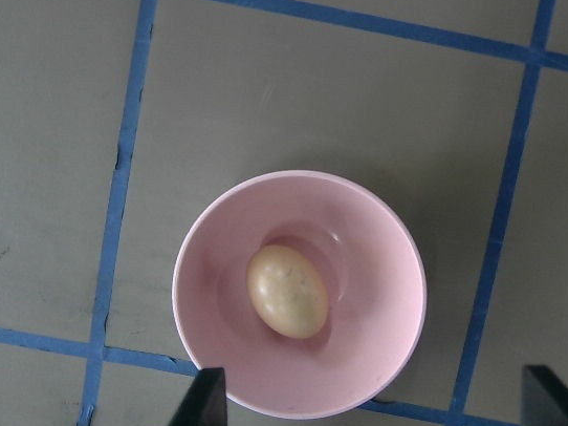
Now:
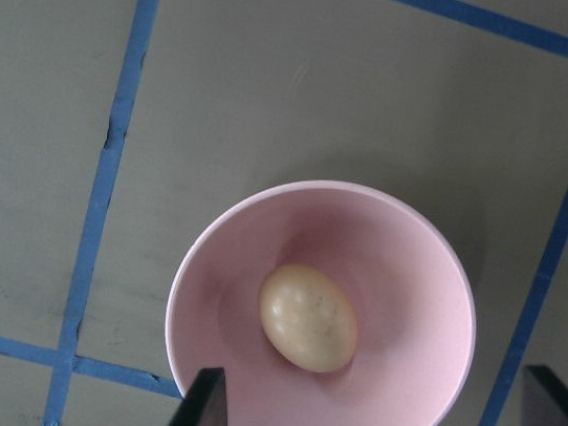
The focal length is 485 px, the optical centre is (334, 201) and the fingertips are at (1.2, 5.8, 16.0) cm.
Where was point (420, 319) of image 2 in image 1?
[385, 285]
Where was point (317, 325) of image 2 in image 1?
[294, 297]
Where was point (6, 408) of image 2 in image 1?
[50, 397]
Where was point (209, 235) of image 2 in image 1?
[198, 227]
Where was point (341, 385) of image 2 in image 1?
[323, 350]
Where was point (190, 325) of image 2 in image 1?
[194, 309]
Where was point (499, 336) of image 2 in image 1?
[464, 298]
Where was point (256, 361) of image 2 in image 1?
[252, 335]
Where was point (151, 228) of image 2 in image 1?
[159, 231]
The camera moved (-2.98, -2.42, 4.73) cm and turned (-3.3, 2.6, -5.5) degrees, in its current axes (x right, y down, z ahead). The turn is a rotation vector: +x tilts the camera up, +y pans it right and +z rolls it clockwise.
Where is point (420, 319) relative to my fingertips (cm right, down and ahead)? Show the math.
Match in image 1: (385, 285)
Lens distortion: small
Corrected for the turn = (385, 285) rotated by (3.3, -2.6, 5.5) degrees = (356, 260)
Disparity in x = 356 - 420 = -64 px
Pixels from centre = 356 - 334 = 22 px
Depth = (focal length * move right - pixels from centre * move ahead) / disparity = (485 * (-2.98) - 22 * 4.73) / (-64) = (-1445.3 - 104.06) / (-64) = -1549.36 / (-64) = 24.2 cm
Right of the camera = (x - centre x) * depth / focal length = (420 - 334) * 24.2 / 485 = 4.3 cm
Down from the camera = (y - centre y) * depth / focal length = (319 - 201) * 24.2 / 485 = 5.9 cm
From the fingertips = (right, down, depth) - fingertips = (4.3, 5.9, 24.2) - (1.2, 5.8, 16.0) = (3.1, 0.1, 8.2) cm
Would closing now pinch that exact spot? no
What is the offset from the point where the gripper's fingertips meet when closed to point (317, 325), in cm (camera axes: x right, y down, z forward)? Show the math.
Match in image 1: (294, 297)
Lens distortion: small
Corrected for the turn = (294, 297) rotated by (3.3, -2.6, 5.5) degrees = (265, 263)
Disparity in y = 263 - 325 = -62 px
Pixels from centre = 263 - 201 = 62 px
Depth = (focal length * move down - pixels from centre * move ahead) / disparity = (485 * (-2.42) - 62 * 4.73) / (-62) = (-1173.7 - 293.26) / (-62) = -1466.96 / (-62) = 23.7 cm
Right of the camera = (x - centre x) * depth / focal length = (317 - 334) * 23.7 / 485 = -0.8 cm
Down from the camera = (y - centre y) * depth / focal length = (325 - 201) * 23.7 / 485 = 6.1 cm
From the fingertips = (right, down, depth) - fingertips = (-0.8, 6.1, 23.7) - (1.2, 5.8, 16.0) = (-2.0, 0.3, 7.7) cm
Would closing now pinch that exact spot? no
